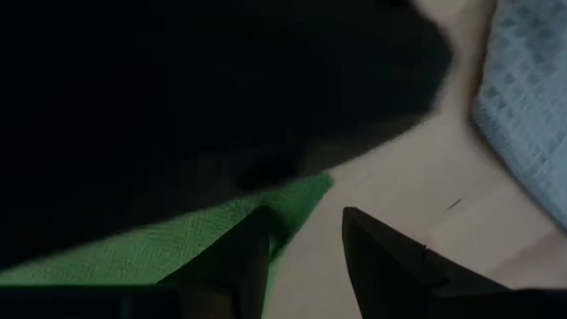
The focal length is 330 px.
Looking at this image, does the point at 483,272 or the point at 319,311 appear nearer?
the point at 319,311

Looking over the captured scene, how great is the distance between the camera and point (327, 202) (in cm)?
14.9

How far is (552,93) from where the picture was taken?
0.154m

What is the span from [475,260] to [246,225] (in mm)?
148

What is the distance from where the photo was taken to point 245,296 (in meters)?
0.066

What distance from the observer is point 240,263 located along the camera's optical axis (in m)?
0.067

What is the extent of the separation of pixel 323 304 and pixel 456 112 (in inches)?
4.52

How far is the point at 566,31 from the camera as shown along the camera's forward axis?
0.452 feet

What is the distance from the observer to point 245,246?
74 mm

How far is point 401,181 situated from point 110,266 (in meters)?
0.133

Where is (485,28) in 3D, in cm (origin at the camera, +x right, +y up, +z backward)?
(10.0, 6.5, -16.2)

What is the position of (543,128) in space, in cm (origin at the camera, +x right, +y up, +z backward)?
(13.1, 1.6, -16.4)

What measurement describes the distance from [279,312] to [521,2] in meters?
0.177

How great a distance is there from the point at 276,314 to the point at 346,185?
6.7cm

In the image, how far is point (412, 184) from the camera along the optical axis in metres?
0.160

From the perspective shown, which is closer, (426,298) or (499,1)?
(426,298)

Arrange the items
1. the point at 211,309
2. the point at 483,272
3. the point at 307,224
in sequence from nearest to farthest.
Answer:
the point at 211,309 → the point at 307,224 → the point at 483,272

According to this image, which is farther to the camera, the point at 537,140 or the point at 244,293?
the point at 537,140

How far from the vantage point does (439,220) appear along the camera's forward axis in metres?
0.166

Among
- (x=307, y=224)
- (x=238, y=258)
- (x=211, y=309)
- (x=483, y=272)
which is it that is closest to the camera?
(x=211, y=309)

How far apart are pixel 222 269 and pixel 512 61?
0.160 metres

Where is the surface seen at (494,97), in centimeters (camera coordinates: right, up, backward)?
(9.9, 2.9, -15.4)

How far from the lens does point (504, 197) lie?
176 mm
